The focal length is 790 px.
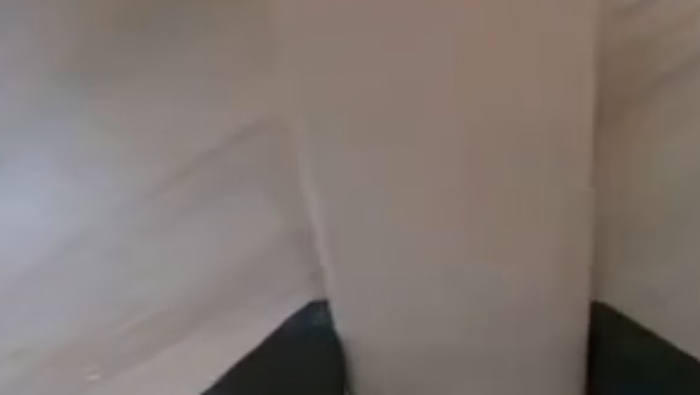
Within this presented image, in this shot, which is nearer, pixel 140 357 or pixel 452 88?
pixel 452 88

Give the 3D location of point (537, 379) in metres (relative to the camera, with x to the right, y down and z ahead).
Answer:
(0.023, 0.022, 0.096)

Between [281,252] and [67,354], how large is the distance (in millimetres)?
37

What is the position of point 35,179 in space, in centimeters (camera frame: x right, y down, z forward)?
(-3.8, -0.2, 9.8)

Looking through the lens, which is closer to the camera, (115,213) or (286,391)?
(286,391)

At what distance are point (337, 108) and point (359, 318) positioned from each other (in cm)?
2.7

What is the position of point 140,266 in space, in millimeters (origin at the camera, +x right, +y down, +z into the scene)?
(-27, 9, 103)

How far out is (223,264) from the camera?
102mm

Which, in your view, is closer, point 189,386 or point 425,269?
point 425,269

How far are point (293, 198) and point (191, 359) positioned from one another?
0.102 feet

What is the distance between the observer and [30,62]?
0.090 meters

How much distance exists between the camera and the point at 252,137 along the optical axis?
0.092 meters

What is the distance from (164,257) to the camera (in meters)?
0.102

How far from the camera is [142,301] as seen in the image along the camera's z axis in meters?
0.106

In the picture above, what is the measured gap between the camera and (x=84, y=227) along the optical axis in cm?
10.1

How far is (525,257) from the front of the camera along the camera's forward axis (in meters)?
0.087

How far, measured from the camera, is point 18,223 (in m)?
0.101

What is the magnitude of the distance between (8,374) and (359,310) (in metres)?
0.057

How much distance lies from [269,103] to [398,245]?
0.021 metres

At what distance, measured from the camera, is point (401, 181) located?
0.083 m
